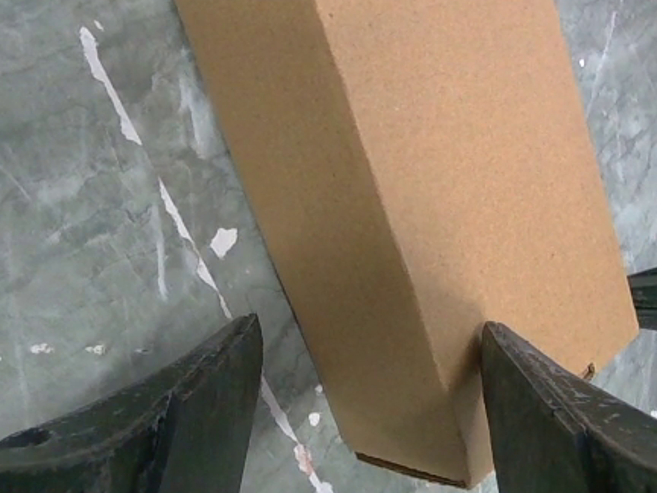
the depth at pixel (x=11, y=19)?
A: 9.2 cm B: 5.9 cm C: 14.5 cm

C

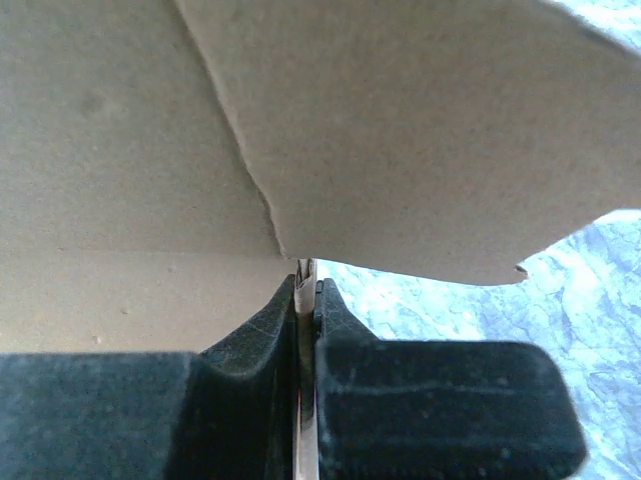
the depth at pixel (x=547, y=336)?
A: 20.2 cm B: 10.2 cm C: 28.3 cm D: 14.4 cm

A

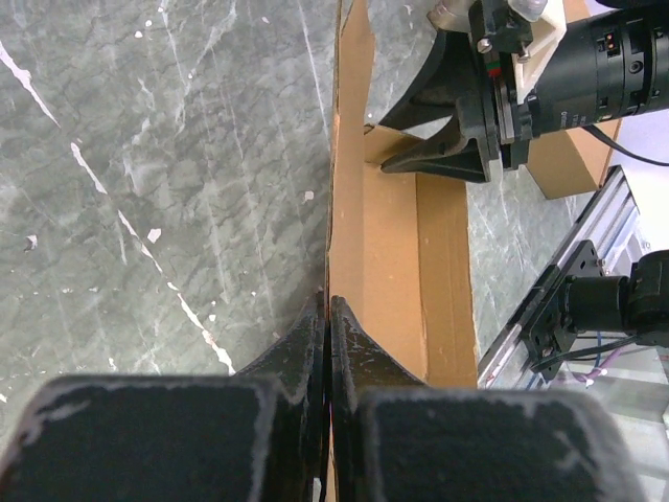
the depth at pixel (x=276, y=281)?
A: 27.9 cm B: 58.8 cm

A

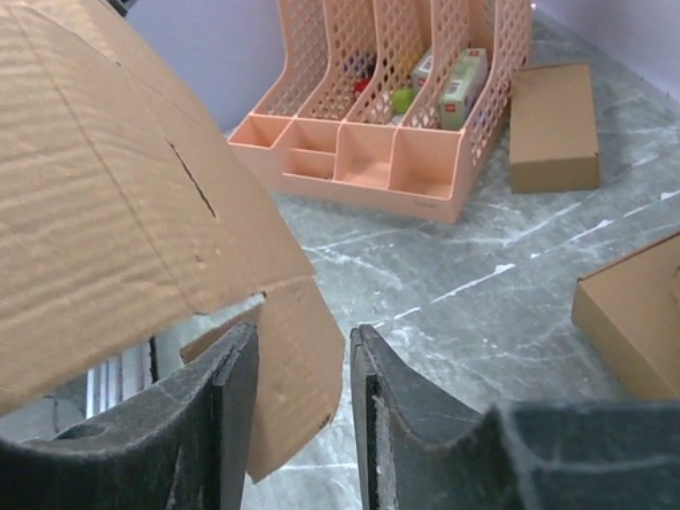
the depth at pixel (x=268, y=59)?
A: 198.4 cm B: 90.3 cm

B

